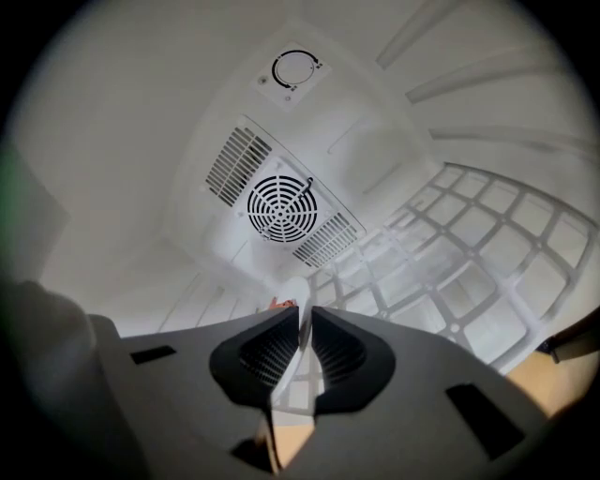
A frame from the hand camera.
Q: Give the depth of point (224, 344) relative to the camera. Report lengths in centimeters. Number only.
A: 4.9
Q: please estimate depth for the round fan grille at (280, 208)
Report lengths in centimeters. Number only.
A: 14.8
Q: I need to know which is nearer the camera, point (230, 211) or point (268, 352).
A: point (268, 352)
Q: Work out whether point (387, 194) or point (232, 219) is the more distant one.
A: point (232, 219)
Q: How far are point (224, 344) and the round fan grille at (280, 208) from each other? Report lengths in centimeters. Number only.
A: 12.7
Q: dist point (232, 219) to point (387, 194)? Report lengths in centimeters. Number only.
A: 18.8
Q: Give the depth of point (274, 239) relative to the camera. Report lengths in centimeters. Number only.
A: 17.4
